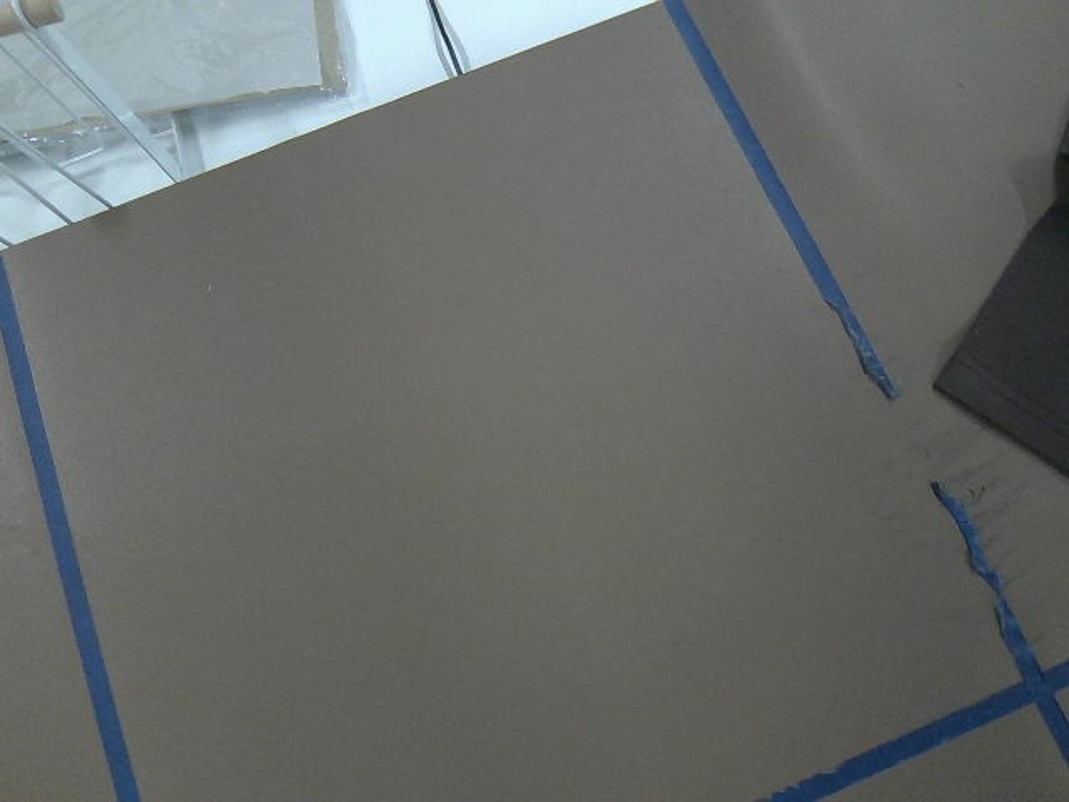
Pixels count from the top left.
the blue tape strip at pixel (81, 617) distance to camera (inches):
15
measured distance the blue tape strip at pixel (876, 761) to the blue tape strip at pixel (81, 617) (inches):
15
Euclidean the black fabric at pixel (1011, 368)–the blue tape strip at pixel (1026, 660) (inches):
5
